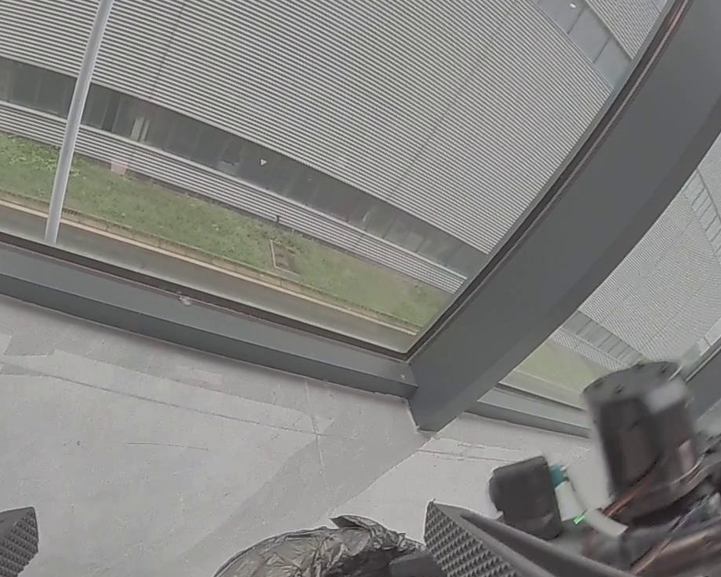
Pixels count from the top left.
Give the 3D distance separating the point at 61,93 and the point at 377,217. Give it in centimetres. Roughly 50.0cm.
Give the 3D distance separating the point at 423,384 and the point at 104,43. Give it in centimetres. Roughly 81.6cm.
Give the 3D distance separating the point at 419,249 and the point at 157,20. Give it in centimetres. Roughly 54.4cm.
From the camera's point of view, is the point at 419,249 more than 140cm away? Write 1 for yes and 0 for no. 0
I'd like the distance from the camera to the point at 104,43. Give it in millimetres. Looks like 383mm.
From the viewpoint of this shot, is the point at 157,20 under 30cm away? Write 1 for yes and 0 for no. 0
